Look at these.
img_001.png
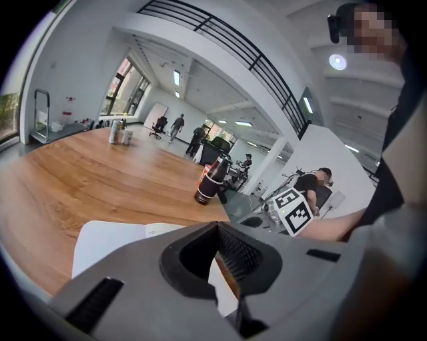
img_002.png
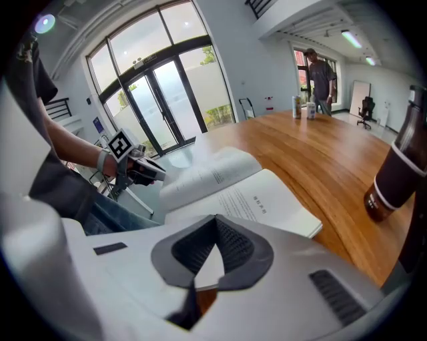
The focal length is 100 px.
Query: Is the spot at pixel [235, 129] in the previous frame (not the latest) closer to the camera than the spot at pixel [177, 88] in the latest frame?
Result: no
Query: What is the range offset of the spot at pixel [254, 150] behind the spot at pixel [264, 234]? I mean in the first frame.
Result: 4.61 m
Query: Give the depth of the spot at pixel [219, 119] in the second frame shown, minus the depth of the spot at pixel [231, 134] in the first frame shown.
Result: -1.76 m
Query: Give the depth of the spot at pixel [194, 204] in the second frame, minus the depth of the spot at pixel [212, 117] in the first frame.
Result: -4.34 m
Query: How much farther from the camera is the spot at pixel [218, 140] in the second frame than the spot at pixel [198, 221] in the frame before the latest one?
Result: 0.21 m
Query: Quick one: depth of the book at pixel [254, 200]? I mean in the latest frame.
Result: 0.17 m
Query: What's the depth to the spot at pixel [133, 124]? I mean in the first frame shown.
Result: 3.92 m
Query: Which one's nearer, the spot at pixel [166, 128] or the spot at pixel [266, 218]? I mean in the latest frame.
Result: the spot at pixel [266, 218]
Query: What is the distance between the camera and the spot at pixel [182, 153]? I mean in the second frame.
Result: 2.74 m
